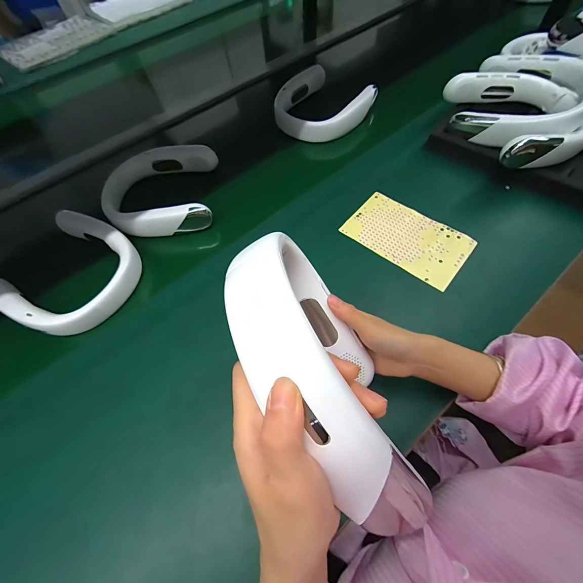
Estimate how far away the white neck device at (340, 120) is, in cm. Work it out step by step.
Edges: (278, 91), (361, 122)
Physical size ≈ 19.6 cm
Size in the image = √((361 - 278)² + (122 - 91)²) = 89 px
Focal length ≈ 290 px
Distance = focal length × physical size / size in the image = 290 × 19.6 / 89 = 63.9 cm
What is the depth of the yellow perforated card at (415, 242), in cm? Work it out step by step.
Edges: (359, 208), (461, 268)
Physical size ≈ 19.3 cm
Size in the image = √((461 - 359)² + (268 - 208)²) = 118 px
Distance = focal length × physical size / size in the image = 290 × 19.3 / 118 = 47.4 cm
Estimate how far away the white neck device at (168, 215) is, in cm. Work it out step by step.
Edges: (102, 210), (211, 211)
Physical size ≈ 20.1 cm
Size in the image = √((211 - 102)² + (211 - 210)²) = 109 px
Distance = focal length × physical size / size in the image = 290 × 20.1 / 109 = 53.5 cm
